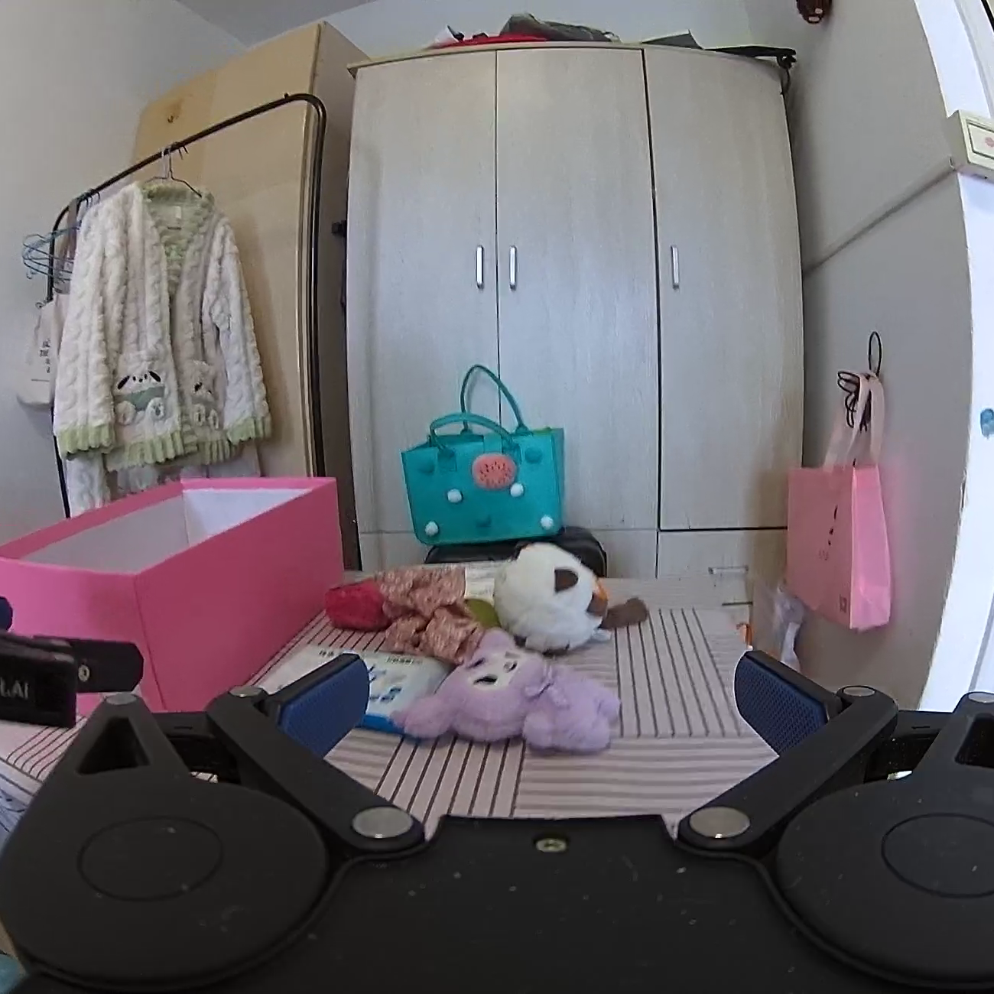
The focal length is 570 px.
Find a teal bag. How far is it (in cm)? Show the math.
Pixel: (495, 485)
Endpoints: (401, 459), (563, 447)
Span in pixels = √((563 − 401)² + (459 − 447)²) = 162 px
Actual span ≈ 30.0 cm
Depth = focal length × actual span ÷ span in pixels = 570 × 30.0 ÷ 162 = 105.6 cm
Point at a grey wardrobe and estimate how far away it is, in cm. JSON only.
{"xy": [571, 219], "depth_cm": 108.0}
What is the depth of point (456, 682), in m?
0.30
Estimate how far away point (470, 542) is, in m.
1.08
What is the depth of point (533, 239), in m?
1.09
